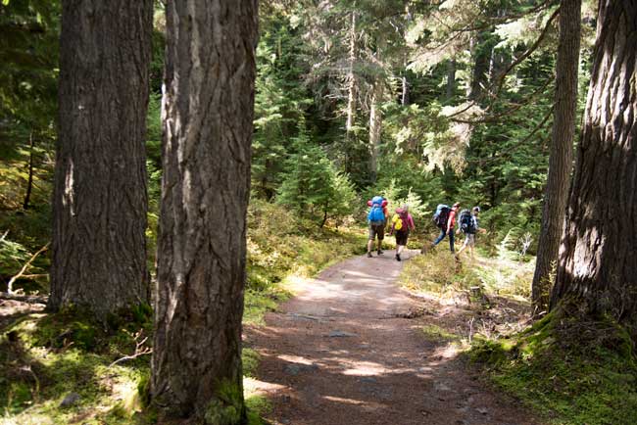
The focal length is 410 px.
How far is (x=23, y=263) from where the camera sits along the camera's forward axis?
576 cm

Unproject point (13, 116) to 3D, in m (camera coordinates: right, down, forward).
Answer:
(-4.37, -1.38, 5.84)

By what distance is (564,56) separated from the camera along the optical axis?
676 cm

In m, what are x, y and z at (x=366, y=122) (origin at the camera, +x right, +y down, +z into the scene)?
(2.90, -5.46, 24.88)

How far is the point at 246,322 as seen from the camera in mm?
6785

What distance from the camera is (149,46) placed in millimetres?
4383

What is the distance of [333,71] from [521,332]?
742 inches

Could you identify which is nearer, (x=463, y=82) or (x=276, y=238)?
(x=276, y=238)

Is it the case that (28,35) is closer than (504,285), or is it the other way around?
(28,35)

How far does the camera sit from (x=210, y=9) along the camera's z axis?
8.21 feet

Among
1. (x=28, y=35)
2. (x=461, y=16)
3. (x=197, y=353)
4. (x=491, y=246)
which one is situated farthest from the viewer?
(x=491, y=246)

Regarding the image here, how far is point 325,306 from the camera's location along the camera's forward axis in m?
8.59

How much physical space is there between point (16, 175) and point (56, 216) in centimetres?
470

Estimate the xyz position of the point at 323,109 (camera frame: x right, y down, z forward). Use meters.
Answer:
(0.35, -6.65, 26.27)

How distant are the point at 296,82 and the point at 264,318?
62.5 ft

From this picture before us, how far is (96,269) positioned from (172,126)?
7.41 feet

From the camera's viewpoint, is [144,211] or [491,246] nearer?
[144,211]

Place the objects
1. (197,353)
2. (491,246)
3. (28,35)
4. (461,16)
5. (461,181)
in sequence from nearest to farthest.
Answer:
(197,353)
(28,35)
(461,16)
(491,246)
(461,181)

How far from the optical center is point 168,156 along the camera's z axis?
2652 millimetres

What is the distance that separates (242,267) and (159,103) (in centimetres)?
1494

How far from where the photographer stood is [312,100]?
882 inches

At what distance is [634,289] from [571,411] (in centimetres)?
147

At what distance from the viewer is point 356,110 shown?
23.2 m
